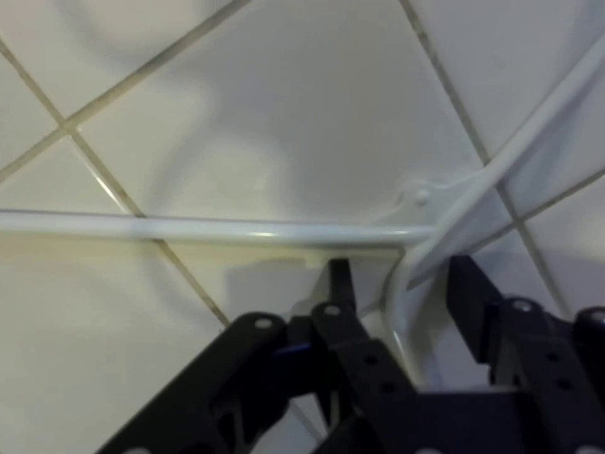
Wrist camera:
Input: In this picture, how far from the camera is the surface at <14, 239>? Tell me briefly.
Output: Estimated at 165 mm.
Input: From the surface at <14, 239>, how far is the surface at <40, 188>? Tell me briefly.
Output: I get 22 mm.
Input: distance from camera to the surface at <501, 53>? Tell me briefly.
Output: Maybe 146 mm.
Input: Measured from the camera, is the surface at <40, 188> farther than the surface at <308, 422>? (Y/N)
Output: N
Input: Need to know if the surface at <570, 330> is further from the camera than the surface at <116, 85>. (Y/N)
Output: N
